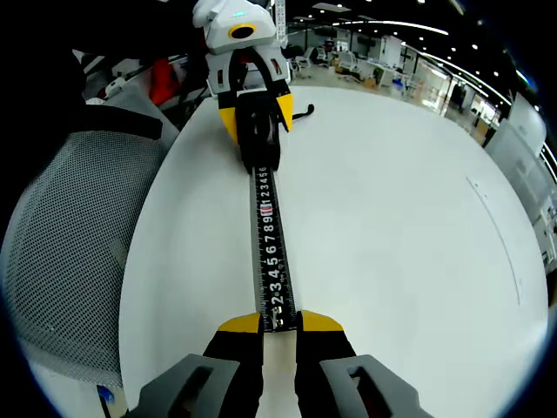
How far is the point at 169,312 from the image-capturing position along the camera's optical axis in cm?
12.8

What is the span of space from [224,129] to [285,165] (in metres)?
0.16

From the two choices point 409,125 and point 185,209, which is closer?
point 185,209

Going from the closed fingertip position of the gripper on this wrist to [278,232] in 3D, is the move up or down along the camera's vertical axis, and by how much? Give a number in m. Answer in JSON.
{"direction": "up", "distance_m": 0.052}

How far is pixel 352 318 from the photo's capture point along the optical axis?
124mm

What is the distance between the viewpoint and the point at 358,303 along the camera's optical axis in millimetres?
130

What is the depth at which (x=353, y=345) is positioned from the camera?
0.11m

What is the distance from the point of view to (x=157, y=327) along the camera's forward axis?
0.390 ft

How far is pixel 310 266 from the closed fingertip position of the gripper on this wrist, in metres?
0.04

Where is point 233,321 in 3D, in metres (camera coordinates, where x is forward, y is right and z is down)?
(0.085, -0.025, 0.053)

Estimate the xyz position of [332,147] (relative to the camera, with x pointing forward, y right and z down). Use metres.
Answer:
(0.246, 0.074, -0.107)

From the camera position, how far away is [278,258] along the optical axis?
13.9 cm

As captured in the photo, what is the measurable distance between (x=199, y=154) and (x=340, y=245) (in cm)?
23.4

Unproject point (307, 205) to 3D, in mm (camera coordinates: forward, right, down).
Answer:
(187, 28, -16)

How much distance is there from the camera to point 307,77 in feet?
9.71

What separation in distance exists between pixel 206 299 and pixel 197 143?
0.830 ft

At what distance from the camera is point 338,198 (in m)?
0.19

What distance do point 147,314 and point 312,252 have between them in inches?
6.65

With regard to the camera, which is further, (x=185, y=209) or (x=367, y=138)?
(x=367, y=138)

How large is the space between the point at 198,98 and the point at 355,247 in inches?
45.76

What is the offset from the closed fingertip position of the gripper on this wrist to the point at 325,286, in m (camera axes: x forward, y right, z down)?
(0.015, 0.032, -0.009)

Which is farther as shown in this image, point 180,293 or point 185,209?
point 185,209

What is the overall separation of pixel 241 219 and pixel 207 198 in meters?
0.06

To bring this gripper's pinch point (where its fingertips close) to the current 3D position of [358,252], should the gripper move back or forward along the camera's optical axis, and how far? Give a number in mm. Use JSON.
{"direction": "forward", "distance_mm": 30}

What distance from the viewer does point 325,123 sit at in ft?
0.97

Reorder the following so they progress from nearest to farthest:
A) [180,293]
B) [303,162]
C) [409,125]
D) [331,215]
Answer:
[180,293]
[331,215]
[303,162]
[409,125]

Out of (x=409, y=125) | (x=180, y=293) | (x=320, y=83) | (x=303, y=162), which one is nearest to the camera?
(x=180, y=293)
